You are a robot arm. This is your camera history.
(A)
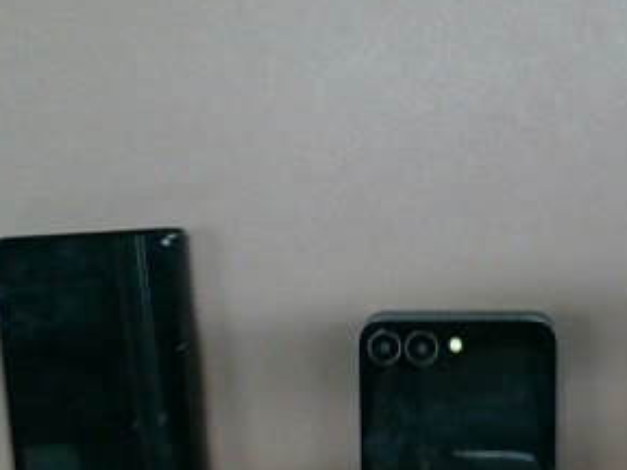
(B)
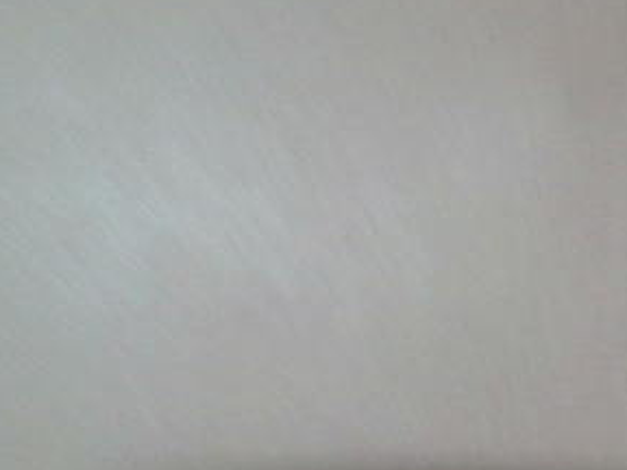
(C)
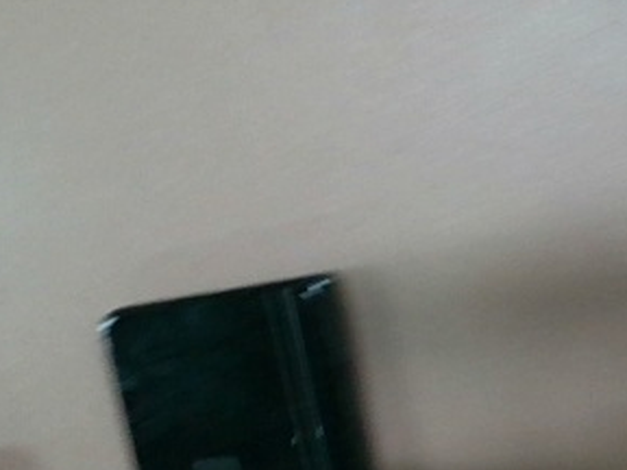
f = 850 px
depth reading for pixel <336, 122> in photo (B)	20 centimeters
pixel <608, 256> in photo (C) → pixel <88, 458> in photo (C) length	17 centimeters
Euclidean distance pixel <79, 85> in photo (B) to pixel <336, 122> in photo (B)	6 centimeters
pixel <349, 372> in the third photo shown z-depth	24 centimeters
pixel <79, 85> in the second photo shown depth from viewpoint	20 centimeters
